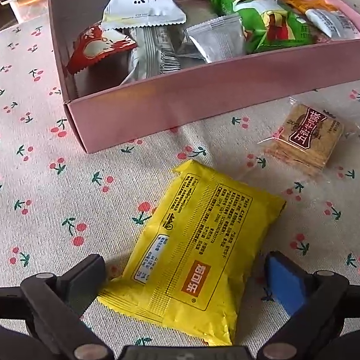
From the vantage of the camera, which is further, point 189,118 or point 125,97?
point 189,118

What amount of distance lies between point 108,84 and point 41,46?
4.45 inches

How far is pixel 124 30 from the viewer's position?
8.54 inches

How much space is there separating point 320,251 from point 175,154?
3.92 inches

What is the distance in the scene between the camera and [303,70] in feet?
0.656

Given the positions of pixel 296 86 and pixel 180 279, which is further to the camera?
pixel 296 86

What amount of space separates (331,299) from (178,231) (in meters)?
0.078

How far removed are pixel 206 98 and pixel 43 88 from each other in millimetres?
133

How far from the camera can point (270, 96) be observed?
0.212 meters

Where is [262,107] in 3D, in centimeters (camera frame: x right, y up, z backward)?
(5.7, 5.1, -21.3)

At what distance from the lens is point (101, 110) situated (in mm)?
167

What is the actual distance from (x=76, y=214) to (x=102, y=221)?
0.016 metres

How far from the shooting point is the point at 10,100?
0.744 ft

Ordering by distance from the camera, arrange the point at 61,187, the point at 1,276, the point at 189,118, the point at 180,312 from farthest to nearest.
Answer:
1. the point at 189,118
2. the point at 61,187
3. the point at 1,276
4. the point at 180,312

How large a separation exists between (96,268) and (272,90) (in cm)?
15.9

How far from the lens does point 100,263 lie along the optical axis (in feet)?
0.448

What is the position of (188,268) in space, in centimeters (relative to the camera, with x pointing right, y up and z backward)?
(0.4, -3.8, -13.4)

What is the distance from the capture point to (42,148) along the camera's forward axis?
19.5cm

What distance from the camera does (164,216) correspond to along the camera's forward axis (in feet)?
0.484

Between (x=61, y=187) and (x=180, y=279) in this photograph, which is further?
(x=61, y=187)

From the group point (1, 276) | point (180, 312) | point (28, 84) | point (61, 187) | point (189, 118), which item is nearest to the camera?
point (180, 312)

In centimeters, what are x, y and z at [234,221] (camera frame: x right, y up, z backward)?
(2.4, -1.9, -14.4)

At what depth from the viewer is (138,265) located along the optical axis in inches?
5.40
